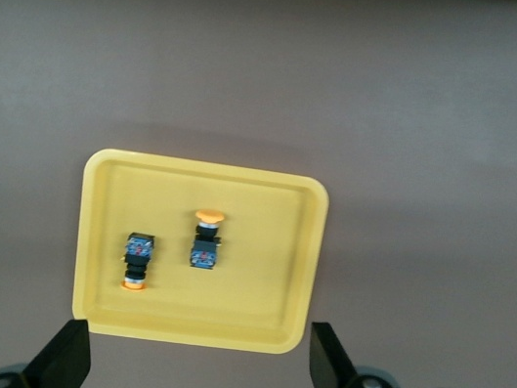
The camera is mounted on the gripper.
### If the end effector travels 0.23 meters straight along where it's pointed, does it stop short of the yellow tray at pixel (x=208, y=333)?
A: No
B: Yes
B

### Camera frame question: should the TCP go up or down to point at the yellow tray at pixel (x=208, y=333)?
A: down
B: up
A

